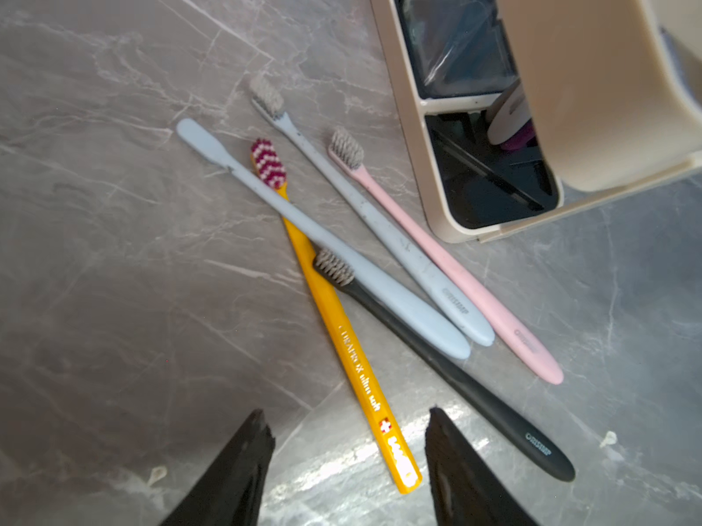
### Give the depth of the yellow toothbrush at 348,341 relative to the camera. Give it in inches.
~5.8 in

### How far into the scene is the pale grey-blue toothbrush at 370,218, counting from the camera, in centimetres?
~16.1 cm

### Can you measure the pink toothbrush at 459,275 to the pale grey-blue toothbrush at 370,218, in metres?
~0.059 m

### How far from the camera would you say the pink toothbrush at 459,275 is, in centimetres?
~16.8 cm

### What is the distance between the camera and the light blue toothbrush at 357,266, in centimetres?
~15.2 cm

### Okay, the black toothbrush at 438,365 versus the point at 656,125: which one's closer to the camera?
the point at 656,125

